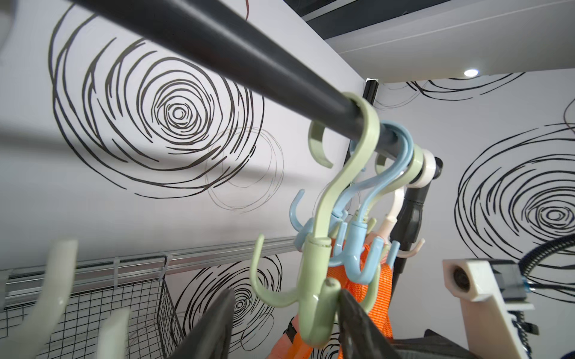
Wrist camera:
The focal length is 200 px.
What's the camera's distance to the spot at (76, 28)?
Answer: 25.0 centimeters.
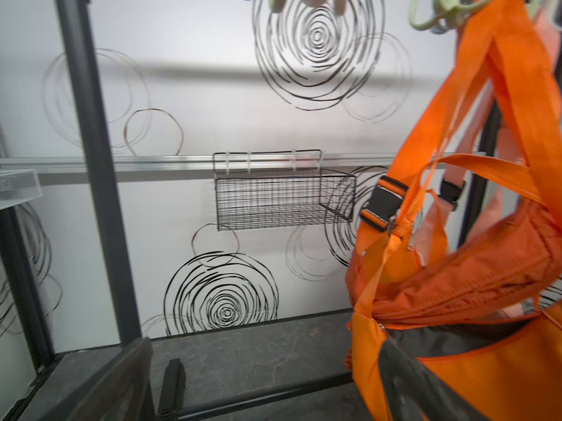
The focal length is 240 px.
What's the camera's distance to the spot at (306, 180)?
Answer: 61.1 centimeters.
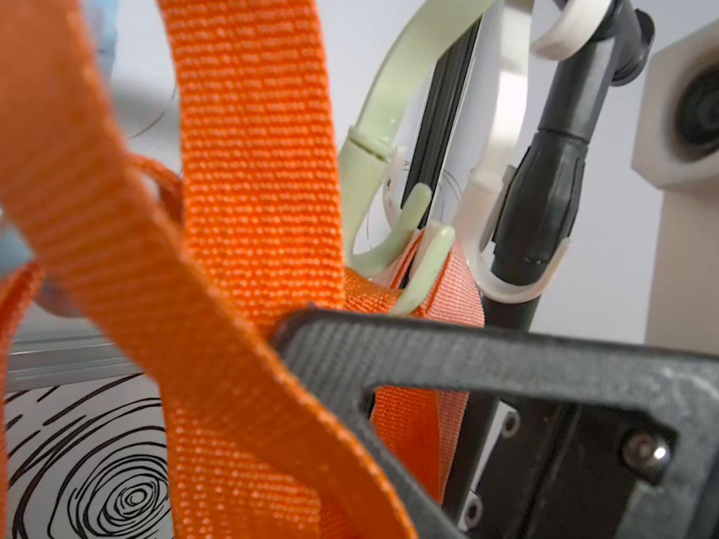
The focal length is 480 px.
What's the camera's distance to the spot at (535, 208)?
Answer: 20.1 centimeters.
